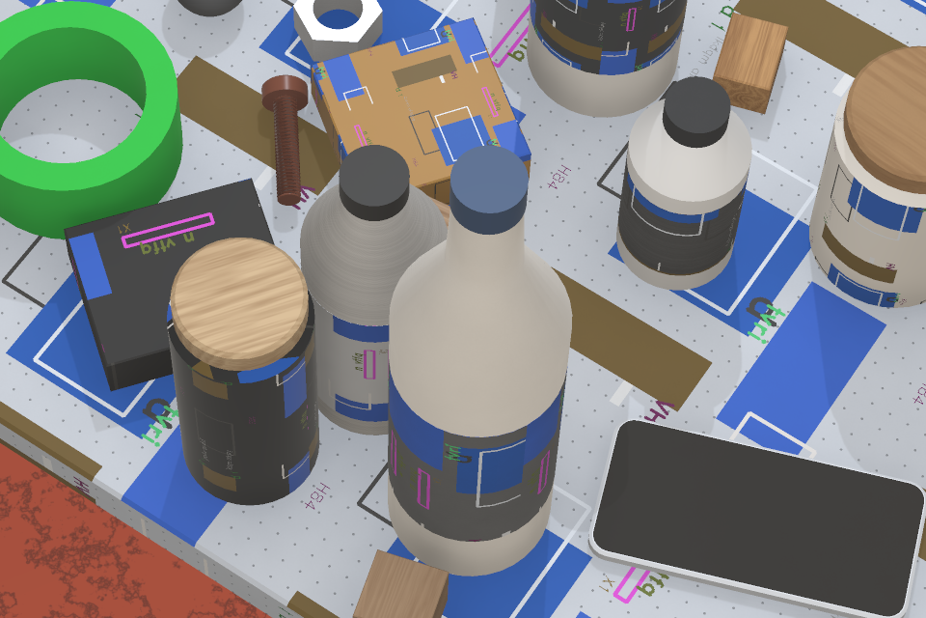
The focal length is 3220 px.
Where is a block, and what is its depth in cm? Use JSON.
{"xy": [750, 61], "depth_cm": 158.5}
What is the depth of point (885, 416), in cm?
152.4
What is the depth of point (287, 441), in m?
1.44
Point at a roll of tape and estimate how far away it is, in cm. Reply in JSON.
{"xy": [102, 58], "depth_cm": 157.7}
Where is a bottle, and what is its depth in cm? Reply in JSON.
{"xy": [476, 379], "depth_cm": 131.0}
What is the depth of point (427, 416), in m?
1.35
